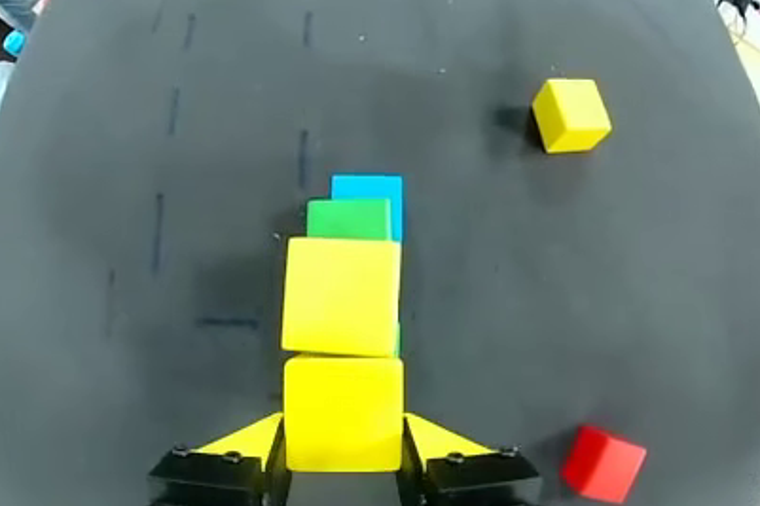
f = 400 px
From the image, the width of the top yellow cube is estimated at 3 cm.
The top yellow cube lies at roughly 10 cm from the camera.
